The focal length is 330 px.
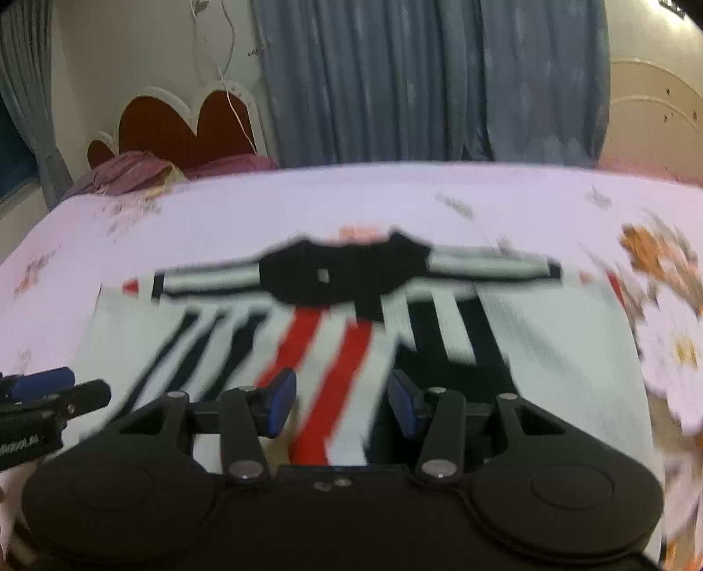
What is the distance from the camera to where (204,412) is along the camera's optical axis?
8.5cm

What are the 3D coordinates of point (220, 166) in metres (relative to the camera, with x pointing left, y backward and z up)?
(0.658, -1.517, 0.694)

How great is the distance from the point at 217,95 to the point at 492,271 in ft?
5.50

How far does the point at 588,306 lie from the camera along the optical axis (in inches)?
8.57

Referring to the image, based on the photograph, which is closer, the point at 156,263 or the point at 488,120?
the point at 156,263

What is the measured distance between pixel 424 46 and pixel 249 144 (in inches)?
38.60

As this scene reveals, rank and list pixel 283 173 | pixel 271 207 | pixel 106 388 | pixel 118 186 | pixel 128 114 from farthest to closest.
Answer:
1. pixel 128 114
2. pixel 118 186
3. pixel 283 173
4. pixel 271 207
5. pixel 106 388

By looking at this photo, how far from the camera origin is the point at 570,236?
0.29 meters

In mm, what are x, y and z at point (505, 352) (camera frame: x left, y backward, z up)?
(-107, -201, -36)

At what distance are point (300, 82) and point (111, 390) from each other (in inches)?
58.32

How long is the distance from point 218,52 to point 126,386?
1.72m

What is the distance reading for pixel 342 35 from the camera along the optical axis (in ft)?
3.50

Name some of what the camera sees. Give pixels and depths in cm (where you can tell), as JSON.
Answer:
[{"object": "rumpled purple pillow", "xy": [132, 174], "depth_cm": 119.1}, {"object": "small shirt", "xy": [549, 343], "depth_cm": 19.8}, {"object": "thin white cord", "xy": [230, 102]}, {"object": "white headboard", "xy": [185, 119], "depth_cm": 142.9}, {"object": "bed", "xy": [273, 211], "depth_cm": 40.3}]

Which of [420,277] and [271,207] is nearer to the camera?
[420,277]

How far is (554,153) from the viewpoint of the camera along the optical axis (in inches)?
45.43

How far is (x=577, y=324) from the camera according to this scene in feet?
0.68

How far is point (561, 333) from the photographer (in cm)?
20.3

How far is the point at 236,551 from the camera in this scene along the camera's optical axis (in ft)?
0.12
